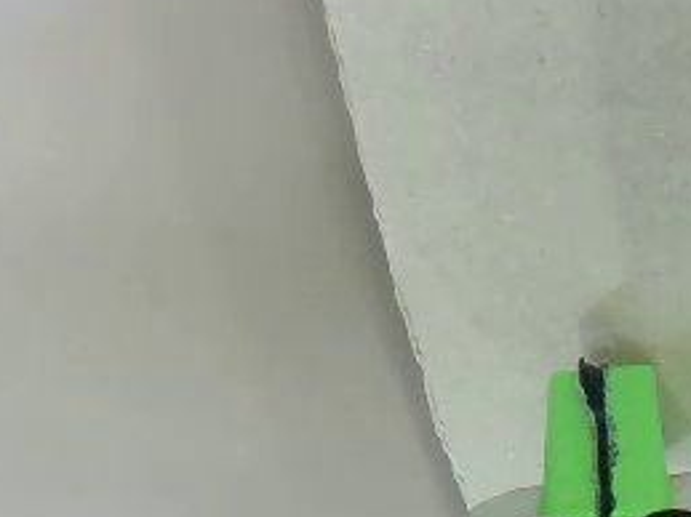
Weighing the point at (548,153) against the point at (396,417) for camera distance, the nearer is the point at (548,153).
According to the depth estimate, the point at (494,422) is seven inches from the camera.
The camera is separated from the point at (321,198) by nine inches.
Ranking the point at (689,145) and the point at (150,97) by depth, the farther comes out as the point at (150,97).
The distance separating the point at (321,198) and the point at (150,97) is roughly two inches.
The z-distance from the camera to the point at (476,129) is six inches.
